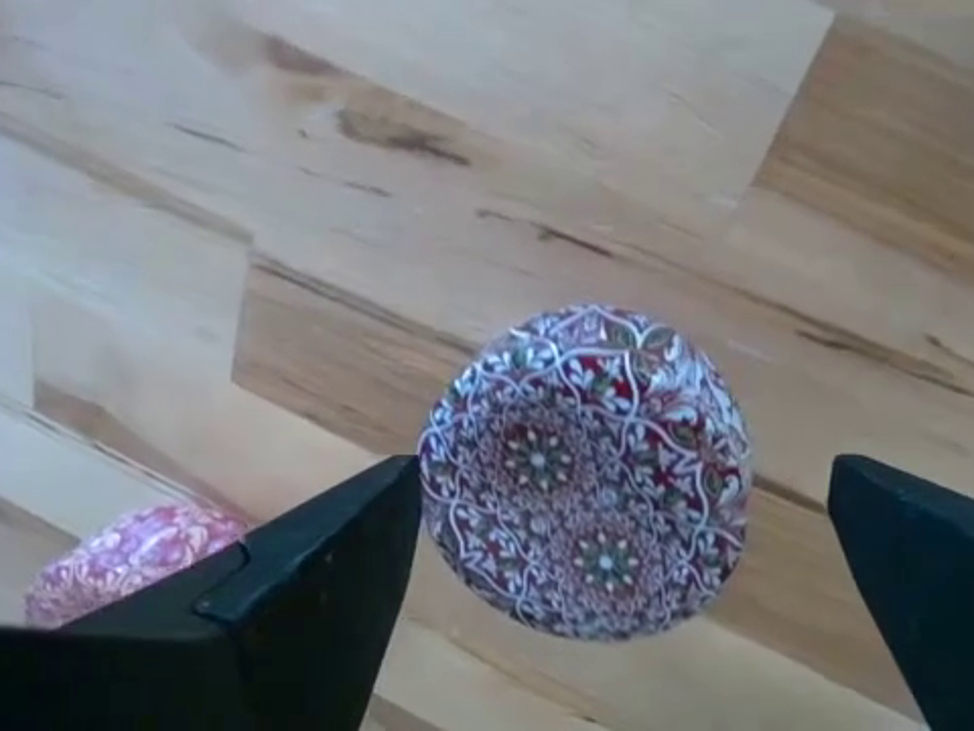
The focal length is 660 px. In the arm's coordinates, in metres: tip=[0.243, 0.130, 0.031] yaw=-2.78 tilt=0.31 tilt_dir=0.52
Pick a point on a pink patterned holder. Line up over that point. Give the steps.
Pink patterned holder: pixel (165, 537)
Spot straight below the gripper: (679, 389)
Offset right in the picture: about -0.119 m
Offset up in the picture: about -0.043 m
Picture right, in the arm's axes = (cos(yaw), sin(yaw)) = (cos(-2.78), sin(-2.78)) = (-0.935, -0.354)
Picture up, in the arm's axes = (-sin(yaw), cos(yaw)) = (0.354, -0.935)
Move = offset right * picture right + offset up * picture up = -0.119 * (-0.935, -0.354) + (-0.043) * (0.354, -0.935) = (0.096, 0.082) m
Target = tip + move = (0.243, 0.130) + (0.096, 0.082) = (0.339, 0.212) m
Length of the move = sqrt(0.096^2 + 0.082^2) = 0.126 m
Already lined up (within 0.02 m)? 0.126 >= 0.02, so no
